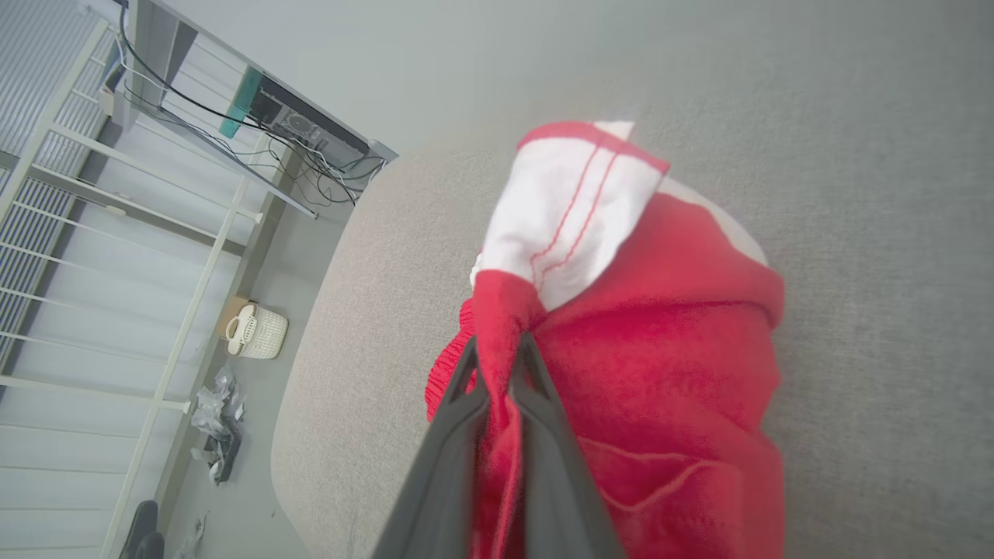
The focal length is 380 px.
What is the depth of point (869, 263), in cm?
13.2
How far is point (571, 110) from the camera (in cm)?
30.6
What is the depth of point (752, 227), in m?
0.17
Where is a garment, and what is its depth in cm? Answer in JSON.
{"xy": [578, 230], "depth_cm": 9.2}
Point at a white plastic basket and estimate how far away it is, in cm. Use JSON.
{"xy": [257, 327], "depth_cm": 138.9}
